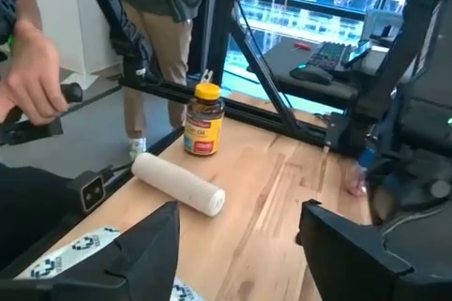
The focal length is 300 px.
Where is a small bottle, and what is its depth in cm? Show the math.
Location: (206, 105)
Endpoints: (198, 154), (210, 83)
Apparent size = √((210 − 198)² + (154 − 83)²) = 72 px
Physical size ≈ 14.0 cm
Depth = focal length × physical size / apparent size = 300 × 14.0 / 72 = 58.3 cm
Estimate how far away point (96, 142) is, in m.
2.113
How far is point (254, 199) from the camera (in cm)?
53.3
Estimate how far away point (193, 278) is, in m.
0.386
